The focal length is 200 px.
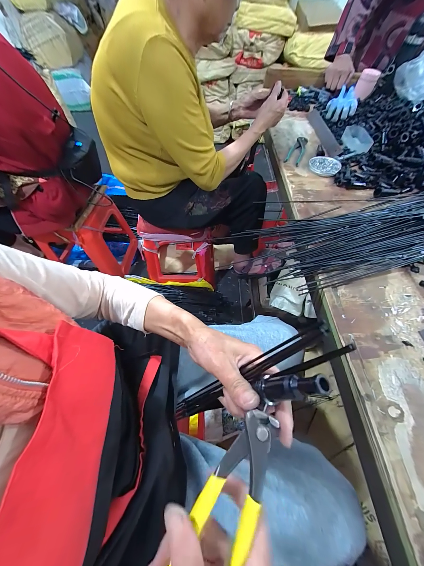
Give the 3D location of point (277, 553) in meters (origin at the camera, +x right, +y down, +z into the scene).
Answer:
(0.082, 0.341, 0.252)

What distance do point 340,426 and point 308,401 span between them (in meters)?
0.147

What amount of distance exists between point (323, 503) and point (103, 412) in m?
0.314

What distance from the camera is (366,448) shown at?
28.6 centimetres

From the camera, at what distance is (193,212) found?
0.704 meters

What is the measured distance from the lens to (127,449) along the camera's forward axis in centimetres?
31.6

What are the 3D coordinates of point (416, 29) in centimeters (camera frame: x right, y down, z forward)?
(67.4, -83.6, 66.0)

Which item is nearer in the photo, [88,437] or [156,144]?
[88,437]

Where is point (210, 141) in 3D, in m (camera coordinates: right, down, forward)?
(-0.004, -0.384, 0.543)

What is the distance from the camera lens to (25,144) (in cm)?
57.6

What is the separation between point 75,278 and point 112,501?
1.034 ft

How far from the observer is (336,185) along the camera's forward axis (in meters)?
0.555

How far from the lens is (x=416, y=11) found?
0.710 meters

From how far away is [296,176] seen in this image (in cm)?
57.5

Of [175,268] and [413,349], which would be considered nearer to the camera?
[413,349]

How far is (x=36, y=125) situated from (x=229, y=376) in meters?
0.838

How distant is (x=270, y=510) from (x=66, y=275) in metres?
0.432

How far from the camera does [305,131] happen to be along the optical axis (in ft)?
2.325

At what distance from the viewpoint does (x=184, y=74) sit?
450mm

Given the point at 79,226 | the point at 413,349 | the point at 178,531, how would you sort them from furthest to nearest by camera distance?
1. the point at 79,226
2. the point at 413,349
3. the point at 178,531

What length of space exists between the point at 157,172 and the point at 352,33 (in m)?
0.900

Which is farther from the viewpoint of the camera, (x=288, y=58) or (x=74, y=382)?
(x=288, y=58)

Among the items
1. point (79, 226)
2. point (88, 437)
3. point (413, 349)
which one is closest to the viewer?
point (88, 437)
